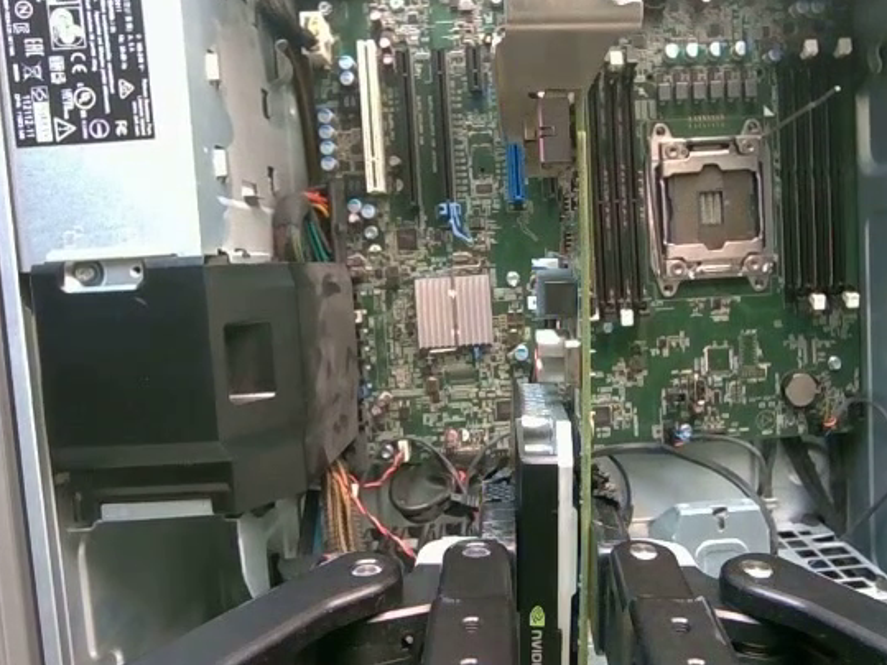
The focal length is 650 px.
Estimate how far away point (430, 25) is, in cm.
38.0
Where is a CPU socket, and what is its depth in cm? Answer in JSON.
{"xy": [710, 204], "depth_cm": 38.8}
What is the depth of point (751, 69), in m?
0.386
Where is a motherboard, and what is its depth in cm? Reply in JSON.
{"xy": [728, 328], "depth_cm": 39.5}
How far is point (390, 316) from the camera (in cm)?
38.8
